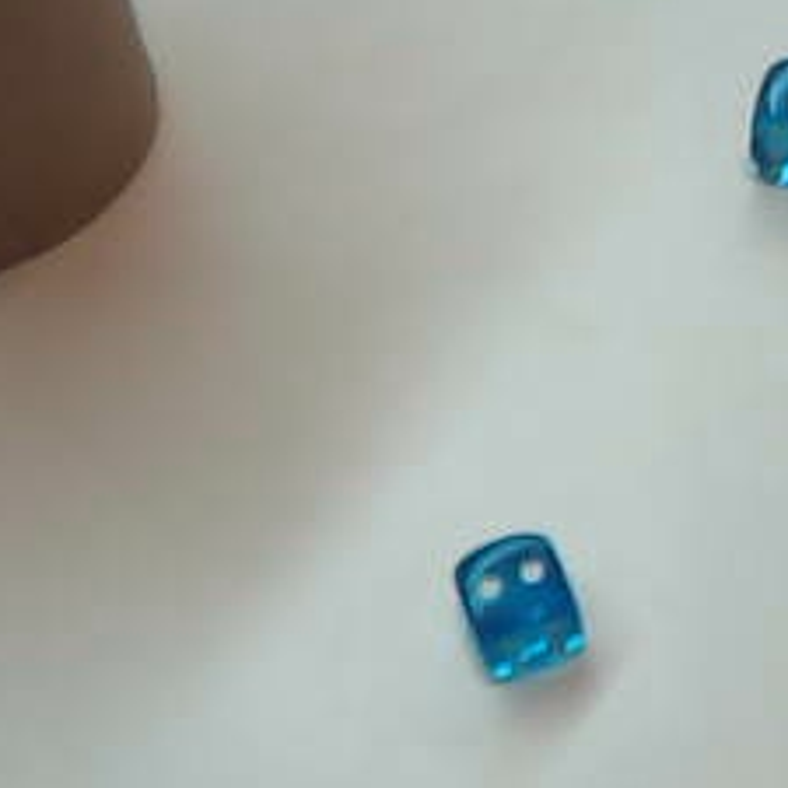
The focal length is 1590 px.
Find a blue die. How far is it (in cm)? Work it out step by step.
Position in the image: (520, 611)
Endpoints: (497, 540), (540, 669)
Size in the image = √((540 - 497)² + (669 - 540)²) = 136 px
Real size ≈ 1.5 cm
Depth = focal length · real size / size in the image = 1590 · 1.5 / 136 = 17.5 cm
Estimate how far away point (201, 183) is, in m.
0.211
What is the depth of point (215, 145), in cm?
21.4
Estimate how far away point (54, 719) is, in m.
0.176
